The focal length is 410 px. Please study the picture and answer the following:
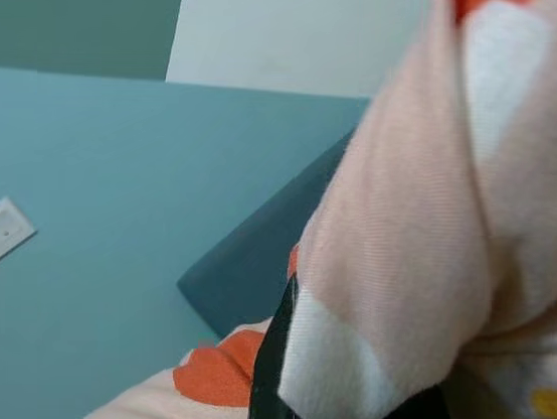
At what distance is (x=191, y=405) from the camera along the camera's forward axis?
0.100 m

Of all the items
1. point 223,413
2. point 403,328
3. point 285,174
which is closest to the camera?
point 403,328

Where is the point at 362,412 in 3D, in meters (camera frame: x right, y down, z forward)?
(0.013, 0.031, 0.061)

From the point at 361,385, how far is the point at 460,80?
0.048 m

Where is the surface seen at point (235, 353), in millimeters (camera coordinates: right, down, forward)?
(-11, 38, 108)

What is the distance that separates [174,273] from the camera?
2.567 ft

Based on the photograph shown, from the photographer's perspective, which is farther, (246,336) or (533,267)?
(246,336)

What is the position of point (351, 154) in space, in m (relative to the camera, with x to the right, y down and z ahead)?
(0.012, -0.009, 0.066)

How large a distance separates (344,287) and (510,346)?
0.035 m

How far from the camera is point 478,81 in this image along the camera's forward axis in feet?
0.198

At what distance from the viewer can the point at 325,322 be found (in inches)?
2.32

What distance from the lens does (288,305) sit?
7.5 centimetres

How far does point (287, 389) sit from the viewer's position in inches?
2.42

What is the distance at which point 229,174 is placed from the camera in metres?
0.847

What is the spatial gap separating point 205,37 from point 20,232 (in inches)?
20.90

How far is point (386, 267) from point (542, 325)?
0.033 m

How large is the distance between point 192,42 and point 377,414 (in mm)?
934

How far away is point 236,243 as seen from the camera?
76.9cm

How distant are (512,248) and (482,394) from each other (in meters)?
0.033

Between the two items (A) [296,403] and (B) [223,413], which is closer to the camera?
(A) [296,403]

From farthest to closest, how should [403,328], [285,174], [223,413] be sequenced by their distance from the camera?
[285,174], [223,413], [403,328]

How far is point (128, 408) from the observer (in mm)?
109

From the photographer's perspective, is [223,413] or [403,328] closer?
[403,328]
